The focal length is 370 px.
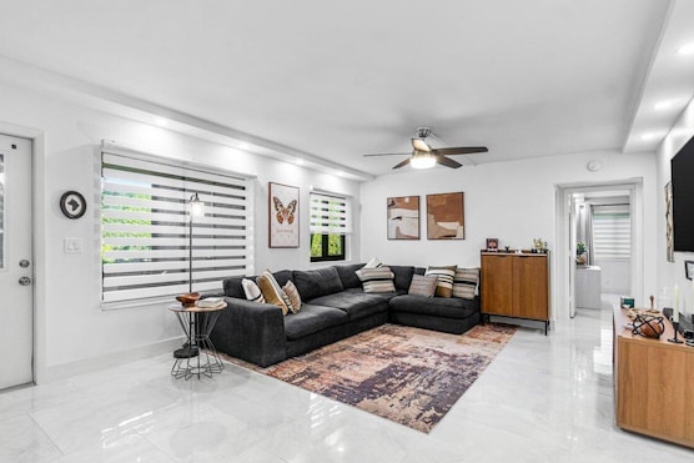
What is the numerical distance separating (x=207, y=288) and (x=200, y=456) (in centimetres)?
254

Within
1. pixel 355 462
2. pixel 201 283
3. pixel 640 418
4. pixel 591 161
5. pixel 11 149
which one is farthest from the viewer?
pixel 591 161

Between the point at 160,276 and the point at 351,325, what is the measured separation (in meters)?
2.33

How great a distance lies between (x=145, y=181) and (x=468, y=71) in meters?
3.24

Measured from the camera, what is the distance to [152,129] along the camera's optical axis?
378 centimetres

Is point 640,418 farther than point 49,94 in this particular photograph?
No

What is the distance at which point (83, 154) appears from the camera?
3.24 metres

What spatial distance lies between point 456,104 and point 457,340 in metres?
2.79

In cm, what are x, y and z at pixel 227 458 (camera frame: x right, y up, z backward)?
(-66, -126, -196)

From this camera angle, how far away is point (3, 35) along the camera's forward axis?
7.52ft

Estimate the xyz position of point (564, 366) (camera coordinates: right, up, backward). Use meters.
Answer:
(2.13, -1.33, -3.69)

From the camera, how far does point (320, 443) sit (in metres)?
2.14

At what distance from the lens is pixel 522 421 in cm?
250

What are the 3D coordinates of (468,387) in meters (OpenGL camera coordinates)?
(1.01, -1.30, -3.08)

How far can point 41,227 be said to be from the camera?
2.96 m

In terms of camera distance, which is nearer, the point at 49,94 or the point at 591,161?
the point at 49,94

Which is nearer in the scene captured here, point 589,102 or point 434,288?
point 589,102

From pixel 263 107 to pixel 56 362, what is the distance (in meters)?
2.95

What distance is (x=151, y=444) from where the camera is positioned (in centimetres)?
207

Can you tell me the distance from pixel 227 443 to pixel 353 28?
2.63 meters

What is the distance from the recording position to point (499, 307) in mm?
5369

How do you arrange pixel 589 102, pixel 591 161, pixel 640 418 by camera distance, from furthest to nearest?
pixel 591 161
pixel 589 102
pixel 640 418

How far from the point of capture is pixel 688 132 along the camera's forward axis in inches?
127
